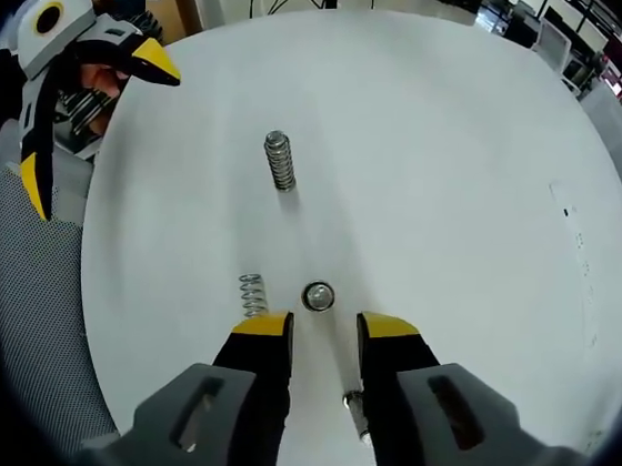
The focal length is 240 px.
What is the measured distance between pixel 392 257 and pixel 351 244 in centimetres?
3.2

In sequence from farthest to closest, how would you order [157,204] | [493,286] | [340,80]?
1. [340,80]
2. [157,204]
3. [493,286]

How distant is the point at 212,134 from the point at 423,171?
0.677 feet

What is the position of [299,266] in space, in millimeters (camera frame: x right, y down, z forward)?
(-8, 24, 164)

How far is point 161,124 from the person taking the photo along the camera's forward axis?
0.716 ft

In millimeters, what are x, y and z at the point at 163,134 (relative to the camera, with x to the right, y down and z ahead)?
(-167, -108, 212)

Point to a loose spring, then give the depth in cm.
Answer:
[252, 293], 15.6 cm

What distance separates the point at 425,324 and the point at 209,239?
0.572ft

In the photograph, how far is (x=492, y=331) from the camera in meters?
0.141

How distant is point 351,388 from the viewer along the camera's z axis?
0.437 feet

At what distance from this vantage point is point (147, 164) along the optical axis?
0.198 metres

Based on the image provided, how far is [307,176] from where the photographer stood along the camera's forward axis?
0.620 feet

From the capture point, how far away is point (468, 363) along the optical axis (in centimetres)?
13.4

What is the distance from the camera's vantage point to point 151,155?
20.2 centimetres

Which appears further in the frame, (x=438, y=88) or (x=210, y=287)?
(x=438, y=88)

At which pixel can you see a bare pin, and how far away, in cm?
[353,403], 12.6 cm

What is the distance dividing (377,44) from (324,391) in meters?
0.427

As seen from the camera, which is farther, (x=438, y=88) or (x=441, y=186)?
(x=438, y=88)

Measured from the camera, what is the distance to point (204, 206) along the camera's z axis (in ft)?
0.593
